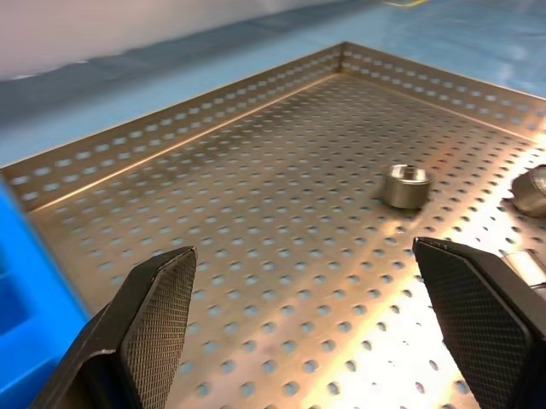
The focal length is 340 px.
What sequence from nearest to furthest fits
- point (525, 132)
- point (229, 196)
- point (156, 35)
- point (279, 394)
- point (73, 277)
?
point (279, 394)
point (73, 277)
point (229, 196)
point (525, 132)
point (156, 35)

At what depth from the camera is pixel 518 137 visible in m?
0.337

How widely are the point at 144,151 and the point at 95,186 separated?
0.172ft

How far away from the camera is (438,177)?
287 mm

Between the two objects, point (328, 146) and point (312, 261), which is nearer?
point (312, 261)

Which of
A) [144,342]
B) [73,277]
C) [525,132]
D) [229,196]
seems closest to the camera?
[144,342]

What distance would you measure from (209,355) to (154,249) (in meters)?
0.085

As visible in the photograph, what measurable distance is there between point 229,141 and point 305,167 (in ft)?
0.257

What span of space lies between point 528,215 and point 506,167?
62mm

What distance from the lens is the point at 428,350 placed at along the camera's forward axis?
0.180 meters

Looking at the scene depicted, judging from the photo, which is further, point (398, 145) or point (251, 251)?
point (398, 145)

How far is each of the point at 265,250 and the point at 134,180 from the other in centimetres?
12.9

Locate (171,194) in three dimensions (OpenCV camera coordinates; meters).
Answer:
(-0.080, -0.010, 0.263)

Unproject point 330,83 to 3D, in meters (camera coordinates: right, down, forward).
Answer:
(0.069, -0.151, 0.408)

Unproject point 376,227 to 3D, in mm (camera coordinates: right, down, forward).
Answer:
(75, 15, 244)

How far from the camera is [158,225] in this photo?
0.241 meters

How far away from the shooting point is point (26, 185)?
24.8cm

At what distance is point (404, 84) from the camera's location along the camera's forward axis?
15.72 inches

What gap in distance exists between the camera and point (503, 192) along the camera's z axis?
0.275 meters

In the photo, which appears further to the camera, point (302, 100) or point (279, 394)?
point (302, 100)

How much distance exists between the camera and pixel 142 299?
70mm

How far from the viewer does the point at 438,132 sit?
0.341 meters

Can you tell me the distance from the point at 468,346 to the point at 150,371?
0.233ft
